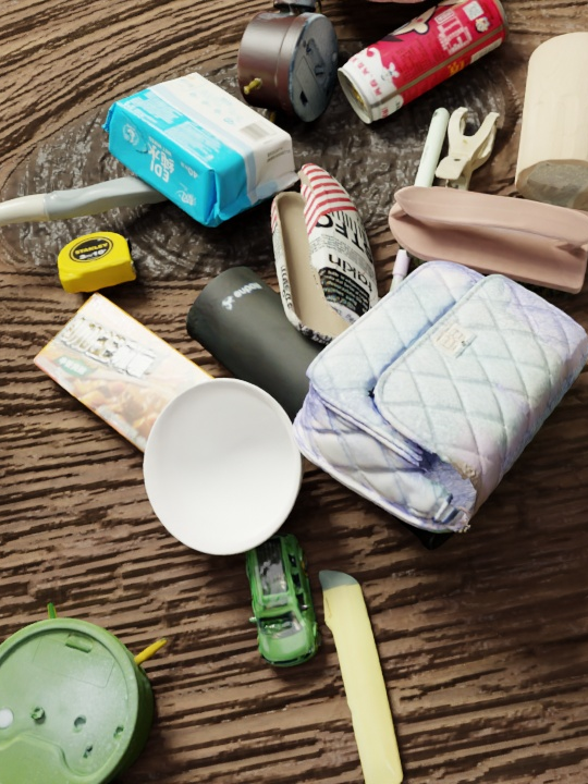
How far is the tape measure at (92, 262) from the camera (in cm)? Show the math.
Opposite edges: (58, 272), (131, 252)
Physical span across the view ≈ 6.0 cm
Apparent span = sqrt((131 - 58)^2 + (272 - 252)^2) = 76 px
Focal length ≈ 1000 px
Distance = focal length * physical span / apparent span = 1000 * 6.0 / 76 = 78.9 cm
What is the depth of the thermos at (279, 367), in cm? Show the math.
Opposite edges: (204, 286), (450, 535)
Physical span across the view ≈ 25.0 cm
Apparent span = sqrt((450 - 204)^2 + (535 - 286)^2) = 350 px
Distance = focal length * physical span / apparent span = 1000 * 25.0 / 350 = 71.4 cm
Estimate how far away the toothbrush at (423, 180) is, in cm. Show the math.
Opposite edges: (443, 107), (393, 289)
Physical span across the view ≈ 14.6 cm
Apparent span = sqrt((443 - 393)^2 + (289 - 107)^2) = 189 px
Distance = focal length * physical span / apparent span = 1000 * 14.6 / 189 = 77.2 cm
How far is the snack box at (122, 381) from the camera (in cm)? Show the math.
Opposite edges: (64, 325), (166, 407)
Physical span across the view ≈ 9.9 cm
Apparent span = sqrt((166 - 64)^2 + (407 - 325)^2) = 131 px
Distance = focal length * physical span / apparent span = 1000 * 9.9 / 131 = 75.6 cm
